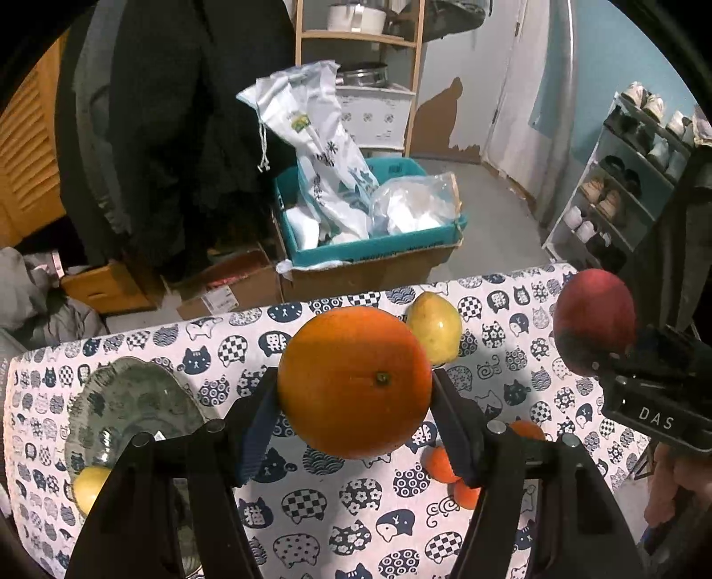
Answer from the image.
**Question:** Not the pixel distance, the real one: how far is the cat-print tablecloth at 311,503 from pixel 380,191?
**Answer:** 488 mm

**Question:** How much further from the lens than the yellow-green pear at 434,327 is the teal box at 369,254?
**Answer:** 194 mm

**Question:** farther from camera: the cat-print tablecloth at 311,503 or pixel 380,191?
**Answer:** Pixel 380,191

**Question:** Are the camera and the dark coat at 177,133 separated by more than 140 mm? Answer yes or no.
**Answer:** Yes

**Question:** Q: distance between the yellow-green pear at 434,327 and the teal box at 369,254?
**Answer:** 230 mm

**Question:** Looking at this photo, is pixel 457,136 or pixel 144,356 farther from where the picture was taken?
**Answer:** Pixel 457,136

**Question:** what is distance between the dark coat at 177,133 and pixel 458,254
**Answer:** 979 mm

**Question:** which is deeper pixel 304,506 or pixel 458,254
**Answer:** Pixel 458,254

